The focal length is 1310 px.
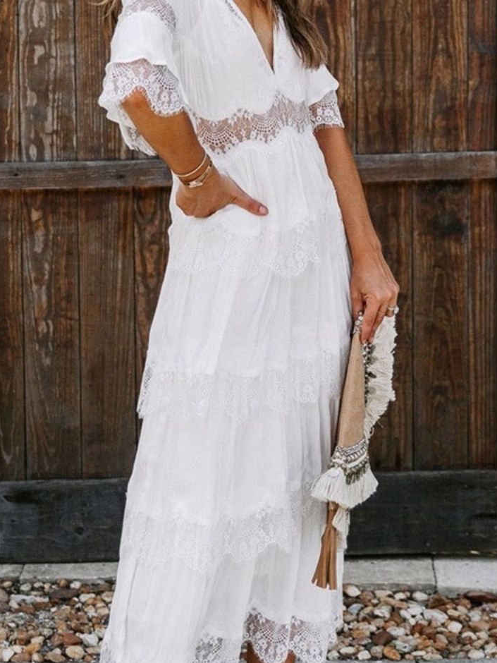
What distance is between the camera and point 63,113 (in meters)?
4.00

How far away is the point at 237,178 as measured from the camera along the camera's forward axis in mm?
2456

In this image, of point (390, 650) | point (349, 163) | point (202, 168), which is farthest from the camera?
point (390, 650)

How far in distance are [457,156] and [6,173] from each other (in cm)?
137

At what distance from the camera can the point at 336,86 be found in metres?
2.73

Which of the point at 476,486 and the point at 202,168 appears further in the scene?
the point at 476,486

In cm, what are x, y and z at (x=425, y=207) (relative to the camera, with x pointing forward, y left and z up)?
(407, -55, 38)

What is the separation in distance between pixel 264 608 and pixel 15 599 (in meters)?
1.48

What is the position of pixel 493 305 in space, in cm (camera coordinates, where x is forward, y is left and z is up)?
(412, -77, 8)

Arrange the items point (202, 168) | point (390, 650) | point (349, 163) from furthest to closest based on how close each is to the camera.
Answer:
point (390, 650) > point (349, 163) > point (202, 168)

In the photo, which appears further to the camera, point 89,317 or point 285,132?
point 89,317

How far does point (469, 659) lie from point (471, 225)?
1.33 metres

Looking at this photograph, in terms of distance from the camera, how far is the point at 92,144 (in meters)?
4.00

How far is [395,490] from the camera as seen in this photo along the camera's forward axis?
4.13 metres

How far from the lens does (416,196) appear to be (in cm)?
406

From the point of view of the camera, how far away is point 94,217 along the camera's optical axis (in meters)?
4.04

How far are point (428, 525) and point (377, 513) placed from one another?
0.17m

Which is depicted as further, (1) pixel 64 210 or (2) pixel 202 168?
(1) pixel 64 210

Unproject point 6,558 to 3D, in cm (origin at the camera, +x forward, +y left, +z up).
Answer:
(413, 76, -72)

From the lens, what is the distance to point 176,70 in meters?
2.30

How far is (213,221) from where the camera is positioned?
2.44 m

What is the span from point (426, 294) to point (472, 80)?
0.67 meters

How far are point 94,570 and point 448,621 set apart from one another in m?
1.11
